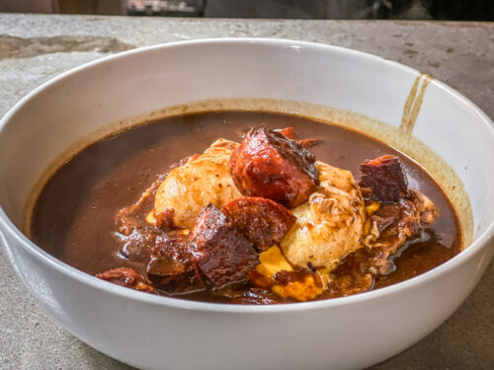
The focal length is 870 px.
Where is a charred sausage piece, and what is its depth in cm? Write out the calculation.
Location: (274, 168)
Opposite edges: (235, 150), (315, 186)
Apparent span = sqrt((315 - 235)^2 + (186 - 150)^2) = 88 px
Real span ≈ 3.1 cm
Distance from the camera = focal length * real span / apparent span = 870 * 3.1 / 88 = 30.6 cm
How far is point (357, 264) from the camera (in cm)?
30.8
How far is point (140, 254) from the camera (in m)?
0.308
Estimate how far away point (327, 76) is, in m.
0.399
